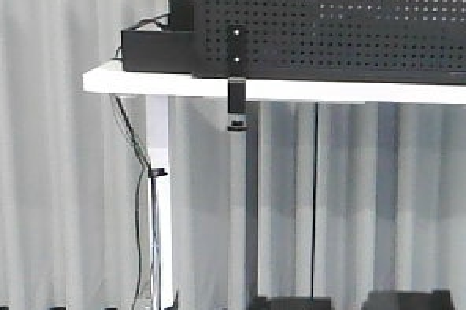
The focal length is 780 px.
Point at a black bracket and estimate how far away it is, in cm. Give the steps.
Position in the image: (236, 33)
Edge pixels: (237, 25), (237, 131)
Size in the image = 131 − 25 = 106 px
Actual size ≈ 17.6 cm
Distance = focal length × actual size ÷ size in the image = 780 × 17.6 ÷ 106 = 129.5 cm
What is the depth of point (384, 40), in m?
1.31
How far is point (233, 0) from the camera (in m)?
1.29
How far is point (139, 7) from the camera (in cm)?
202.5
